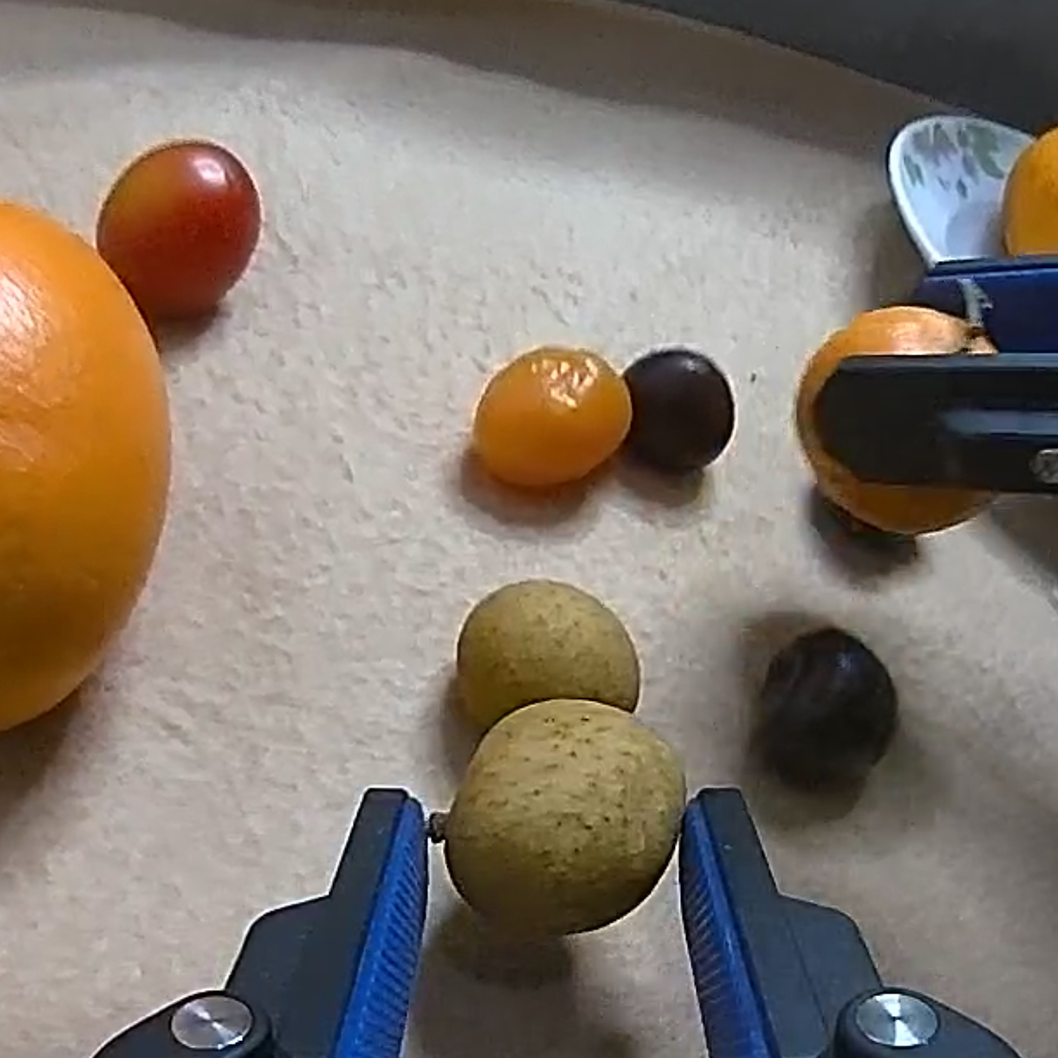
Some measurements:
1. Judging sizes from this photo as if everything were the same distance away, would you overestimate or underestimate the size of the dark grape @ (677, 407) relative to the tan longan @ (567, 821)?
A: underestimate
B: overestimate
A
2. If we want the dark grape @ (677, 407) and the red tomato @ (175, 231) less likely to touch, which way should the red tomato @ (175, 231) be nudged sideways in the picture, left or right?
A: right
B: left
B
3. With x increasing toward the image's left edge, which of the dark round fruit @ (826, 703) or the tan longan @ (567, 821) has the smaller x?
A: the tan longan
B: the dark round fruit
B
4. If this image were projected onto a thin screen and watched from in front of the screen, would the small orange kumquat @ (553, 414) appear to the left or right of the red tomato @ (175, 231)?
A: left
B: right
B
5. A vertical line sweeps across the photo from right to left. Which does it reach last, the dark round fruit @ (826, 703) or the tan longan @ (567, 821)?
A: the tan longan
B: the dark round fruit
A
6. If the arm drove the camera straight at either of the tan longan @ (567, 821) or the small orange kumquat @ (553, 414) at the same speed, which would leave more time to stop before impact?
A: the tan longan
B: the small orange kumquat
B
